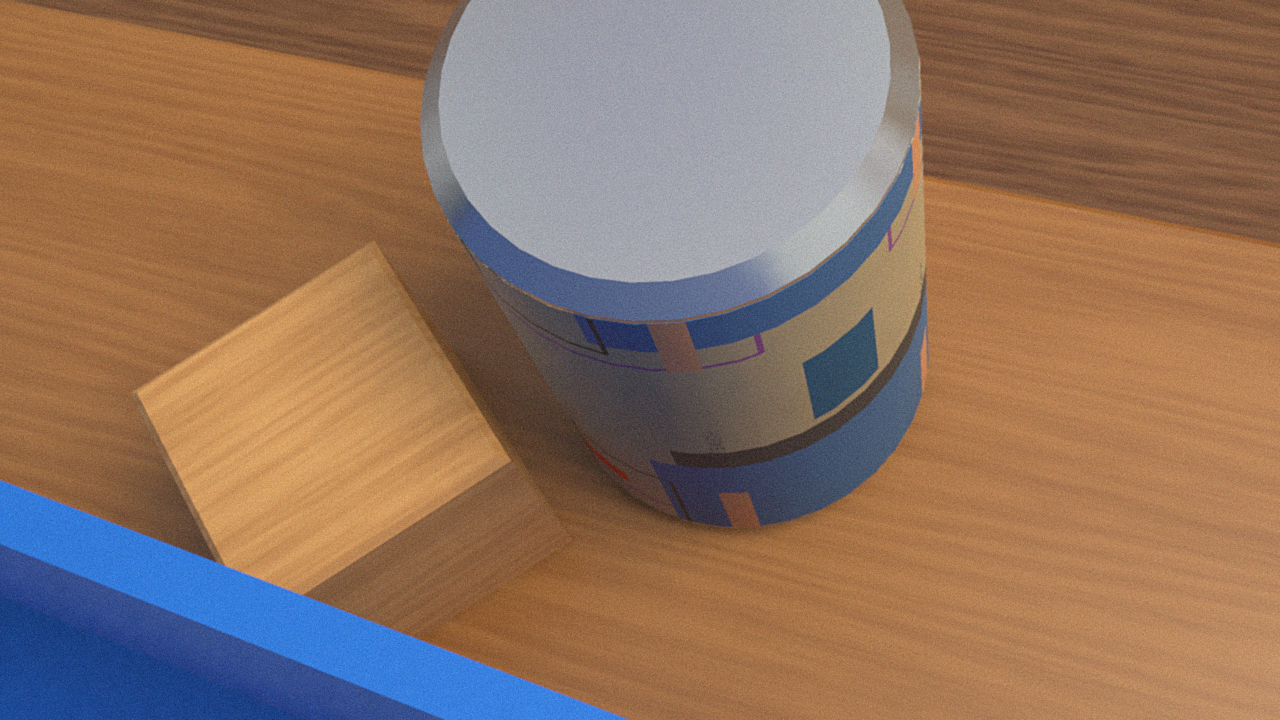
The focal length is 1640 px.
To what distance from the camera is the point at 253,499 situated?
0.286 meters

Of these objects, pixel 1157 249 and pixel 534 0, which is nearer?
pixel 534 0

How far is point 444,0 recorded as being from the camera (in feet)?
4.886

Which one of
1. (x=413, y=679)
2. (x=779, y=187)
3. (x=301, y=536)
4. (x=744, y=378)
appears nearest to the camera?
(x=413, y=679)

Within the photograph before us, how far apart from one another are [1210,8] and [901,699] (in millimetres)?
1182

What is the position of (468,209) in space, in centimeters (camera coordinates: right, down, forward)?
(-2.4, -2.2, 23.5)

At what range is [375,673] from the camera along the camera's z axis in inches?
5.81

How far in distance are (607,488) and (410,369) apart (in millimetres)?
59

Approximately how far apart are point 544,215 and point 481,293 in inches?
4.88

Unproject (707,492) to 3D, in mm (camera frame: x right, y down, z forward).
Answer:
(12, 24, 299)

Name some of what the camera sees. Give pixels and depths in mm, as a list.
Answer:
- block (350, 454): 286 mm

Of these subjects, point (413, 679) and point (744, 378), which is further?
point (744, 378)

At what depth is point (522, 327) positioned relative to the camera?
256mm

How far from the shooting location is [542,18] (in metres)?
0.244

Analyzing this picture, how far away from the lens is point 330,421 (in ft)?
0.949

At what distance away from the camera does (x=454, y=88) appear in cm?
24.2

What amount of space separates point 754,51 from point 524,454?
0.127 m

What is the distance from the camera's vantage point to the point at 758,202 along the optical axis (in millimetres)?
226
